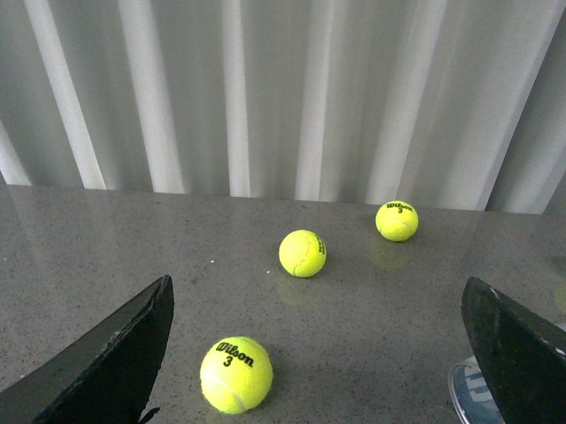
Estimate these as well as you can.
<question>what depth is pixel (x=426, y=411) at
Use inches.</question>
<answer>About 13.8 in.</answer>
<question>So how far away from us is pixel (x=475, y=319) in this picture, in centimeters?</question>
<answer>About 9.4 cm.</answer>
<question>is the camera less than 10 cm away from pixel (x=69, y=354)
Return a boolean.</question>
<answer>True</answer>
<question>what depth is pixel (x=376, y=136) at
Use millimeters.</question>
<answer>About 656 mm.</answer>
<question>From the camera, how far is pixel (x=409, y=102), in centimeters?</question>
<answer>About 60.4 cm.</answer>
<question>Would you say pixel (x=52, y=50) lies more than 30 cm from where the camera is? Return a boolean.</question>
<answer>True</answer>
